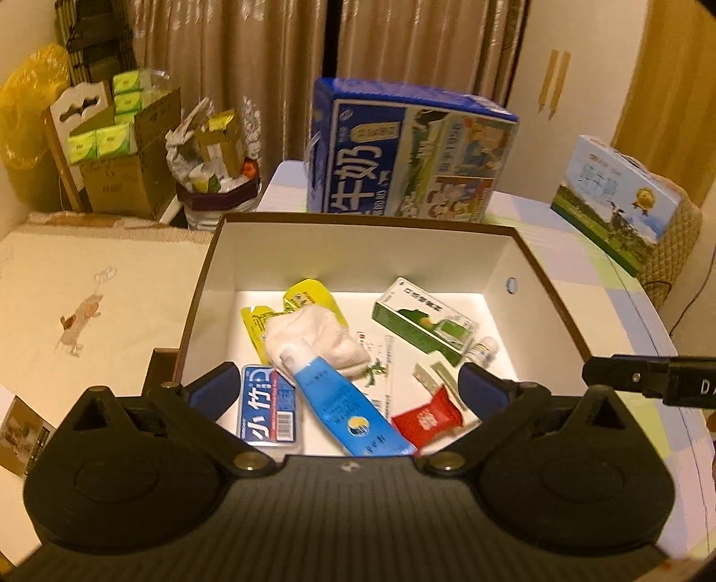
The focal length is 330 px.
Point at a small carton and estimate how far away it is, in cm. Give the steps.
Position in the image: (406, 310)
Endpoints: (382, 295), (467, 348)
Span in pixels = sqrt((467 - 382)^2 + (348 - 295)^2) = 100 px
Real span ≈ 11.5 cm
Distance = focal length * real span / span in pixels = 330 * 11.5 / 100 = 38.0 cm
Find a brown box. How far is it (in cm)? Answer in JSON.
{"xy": [135, 185], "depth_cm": 88.6}
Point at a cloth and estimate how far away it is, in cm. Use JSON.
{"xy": [317, 324], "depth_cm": 30.6}
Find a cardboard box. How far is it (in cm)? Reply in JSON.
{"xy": [391, 148], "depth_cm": 39.5}
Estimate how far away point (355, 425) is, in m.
0.25
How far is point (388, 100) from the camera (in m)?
0.35
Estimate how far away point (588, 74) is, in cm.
63.3
